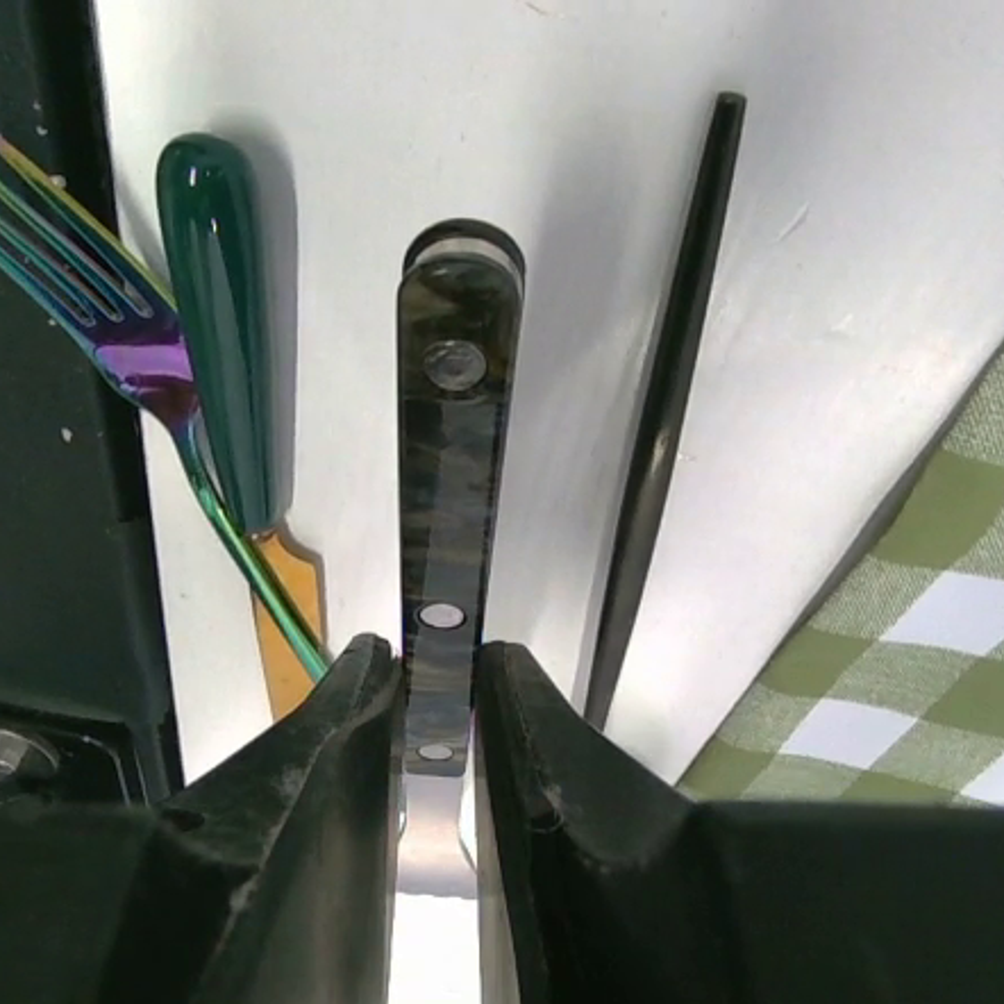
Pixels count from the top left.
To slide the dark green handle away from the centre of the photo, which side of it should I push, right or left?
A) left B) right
B

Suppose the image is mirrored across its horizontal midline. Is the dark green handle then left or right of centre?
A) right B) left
B

